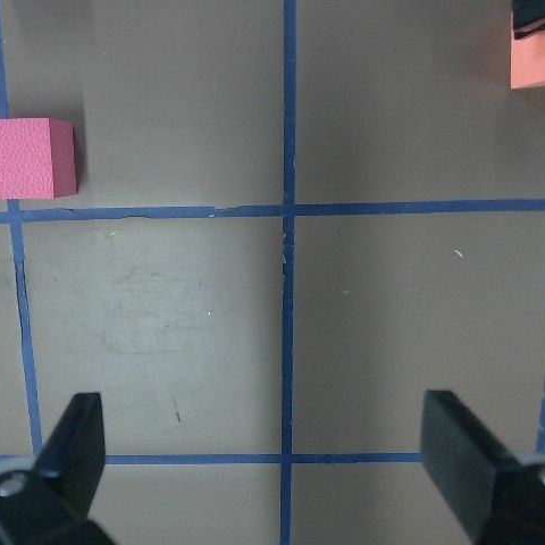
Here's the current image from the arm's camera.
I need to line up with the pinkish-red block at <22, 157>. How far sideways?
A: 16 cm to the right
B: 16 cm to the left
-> B
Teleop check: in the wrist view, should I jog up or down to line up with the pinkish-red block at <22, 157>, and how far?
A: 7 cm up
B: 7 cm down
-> A
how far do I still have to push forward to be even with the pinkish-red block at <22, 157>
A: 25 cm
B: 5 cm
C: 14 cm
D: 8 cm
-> A
